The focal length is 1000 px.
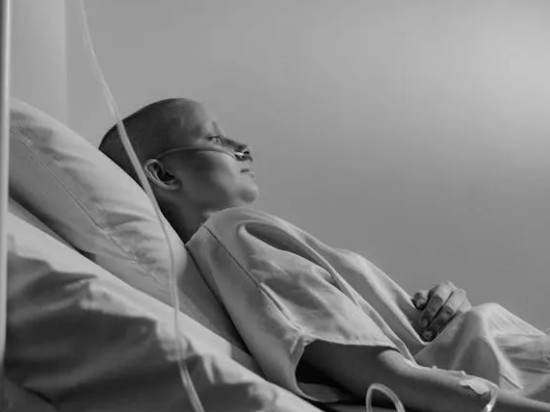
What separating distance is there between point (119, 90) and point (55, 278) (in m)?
1.52

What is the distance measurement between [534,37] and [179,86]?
0.92 meters

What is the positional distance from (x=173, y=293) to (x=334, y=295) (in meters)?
0.35

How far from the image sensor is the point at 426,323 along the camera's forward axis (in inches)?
58.7

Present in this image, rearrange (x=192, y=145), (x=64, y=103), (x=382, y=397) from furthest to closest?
(x=64, y=103), (x=192, y=145), (x=382, y=397)

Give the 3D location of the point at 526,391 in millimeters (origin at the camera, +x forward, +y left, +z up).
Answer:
(1122, -286, -211)

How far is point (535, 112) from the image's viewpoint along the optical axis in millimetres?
2501

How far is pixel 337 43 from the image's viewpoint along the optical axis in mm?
2464

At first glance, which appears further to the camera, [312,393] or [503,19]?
[503,19]

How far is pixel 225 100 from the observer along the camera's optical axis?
2.38 metres

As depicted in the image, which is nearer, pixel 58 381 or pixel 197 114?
pixel 58 381

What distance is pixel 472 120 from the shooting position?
248cm

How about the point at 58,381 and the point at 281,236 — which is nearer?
the point at 58,381

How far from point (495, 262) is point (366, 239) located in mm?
326

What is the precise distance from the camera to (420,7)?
2506 millimetres

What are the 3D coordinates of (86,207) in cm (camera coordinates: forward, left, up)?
(127, 24, 0)

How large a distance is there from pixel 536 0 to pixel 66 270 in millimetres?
1970

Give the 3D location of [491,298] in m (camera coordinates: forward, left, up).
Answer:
(2.40, -0.53, -0.23)

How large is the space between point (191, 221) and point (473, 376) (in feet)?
2.08

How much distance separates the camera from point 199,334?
1.06 m

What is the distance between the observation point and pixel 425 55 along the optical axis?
2.49m

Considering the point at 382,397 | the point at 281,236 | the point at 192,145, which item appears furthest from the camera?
the point at 192,145

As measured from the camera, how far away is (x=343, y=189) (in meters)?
2.40
